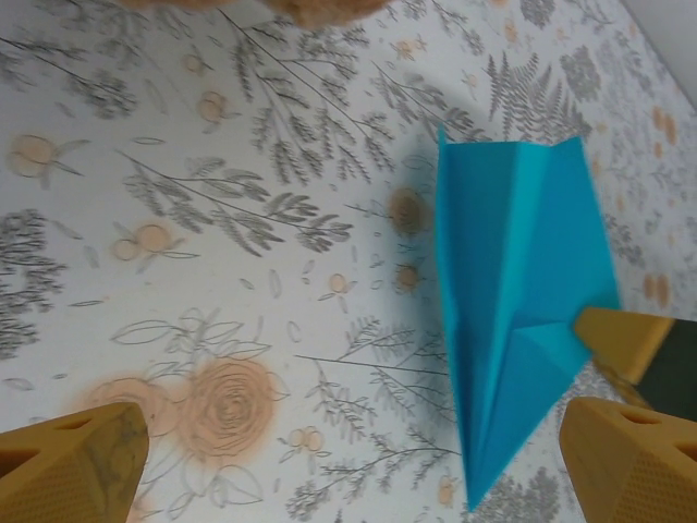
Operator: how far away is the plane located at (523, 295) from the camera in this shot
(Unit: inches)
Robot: 8.5 in.
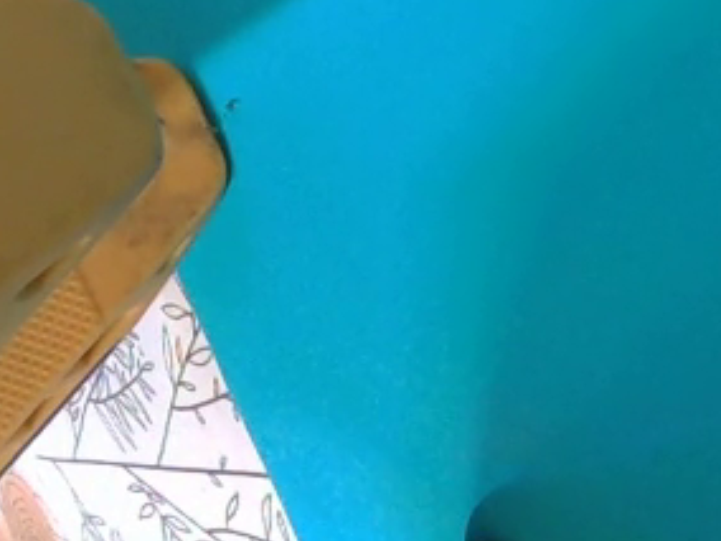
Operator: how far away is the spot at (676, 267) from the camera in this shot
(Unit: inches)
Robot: 2.6 in.
